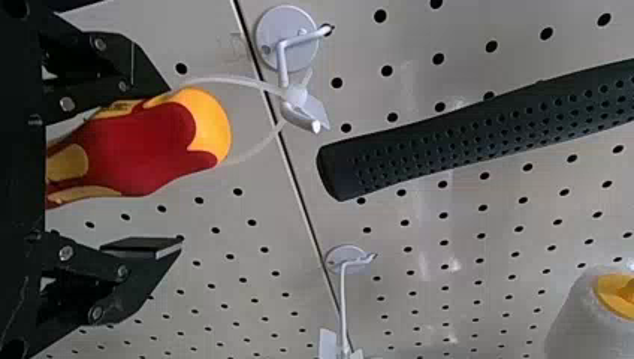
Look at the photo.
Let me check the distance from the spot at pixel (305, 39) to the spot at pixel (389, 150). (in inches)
3.4
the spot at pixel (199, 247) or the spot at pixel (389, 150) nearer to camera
spot at pixel (389, 150)
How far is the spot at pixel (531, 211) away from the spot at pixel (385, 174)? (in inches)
7.2
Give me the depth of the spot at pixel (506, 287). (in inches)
11.6
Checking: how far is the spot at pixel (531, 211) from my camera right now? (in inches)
9.6
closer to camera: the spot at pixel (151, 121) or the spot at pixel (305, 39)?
spot at pixel (151, 121)
